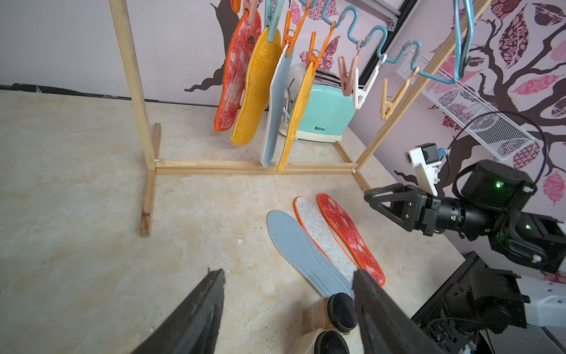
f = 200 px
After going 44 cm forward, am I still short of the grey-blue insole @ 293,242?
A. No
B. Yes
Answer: A. No
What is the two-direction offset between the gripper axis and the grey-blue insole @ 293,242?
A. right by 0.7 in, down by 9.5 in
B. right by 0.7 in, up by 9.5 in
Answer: A. right by 0.7 in, down by 9.5 in
